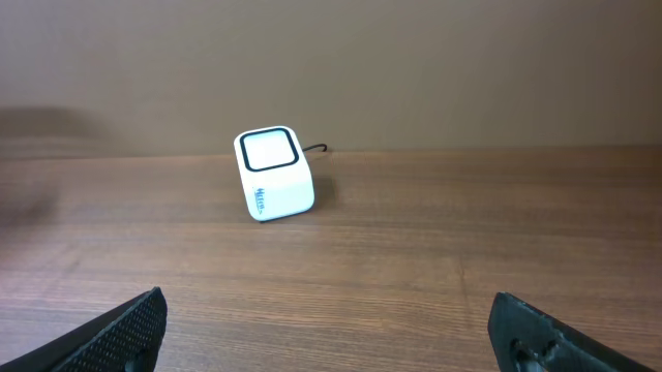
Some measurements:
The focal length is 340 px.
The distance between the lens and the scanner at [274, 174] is 16.9 in.
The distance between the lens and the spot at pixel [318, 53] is 21.5 in.
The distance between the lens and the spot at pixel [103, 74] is 24.4 in.
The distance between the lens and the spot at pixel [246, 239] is 16.3 in.
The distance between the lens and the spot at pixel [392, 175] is 20.8 in.
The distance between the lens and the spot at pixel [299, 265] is 14.4 in.
